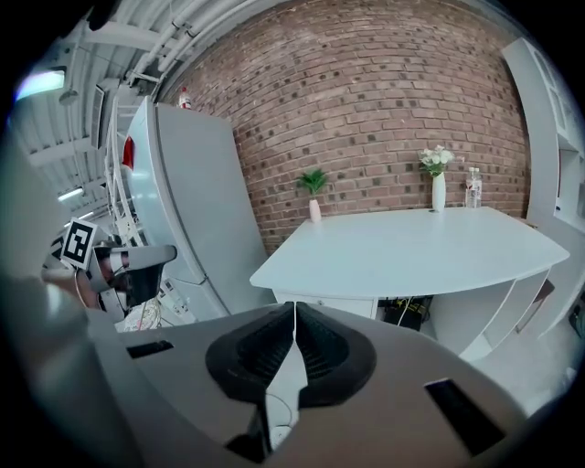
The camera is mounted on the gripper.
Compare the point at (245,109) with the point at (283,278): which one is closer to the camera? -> point at (283,278)
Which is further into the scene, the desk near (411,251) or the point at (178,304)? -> point at (178,304)
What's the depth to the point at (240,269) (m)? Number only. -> 0.781
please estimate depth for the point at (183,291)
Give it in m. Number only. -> 0.663
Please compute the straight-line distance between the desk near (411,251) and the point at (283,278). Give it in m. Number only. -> 0.382
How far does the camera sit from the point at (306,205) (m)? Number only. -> 0.858
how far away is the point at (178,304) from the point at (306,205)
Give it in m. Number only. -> 1.180
